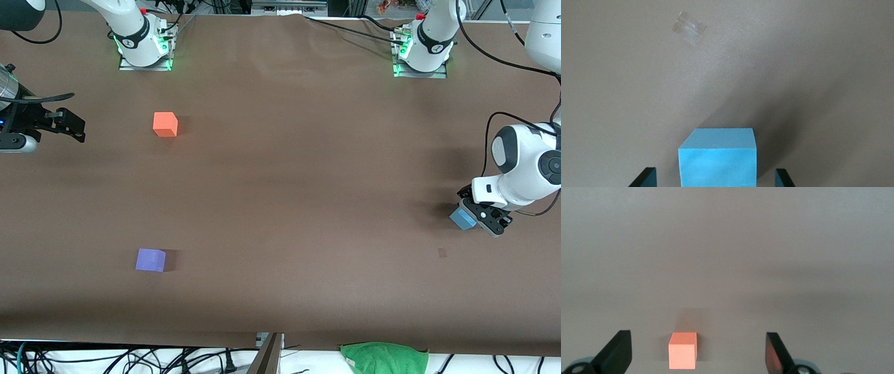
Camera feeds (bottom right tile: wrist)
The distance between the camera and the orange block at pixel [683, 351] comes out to 528 millimetres.
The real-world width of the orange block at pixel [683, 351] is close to 67 millimetres.
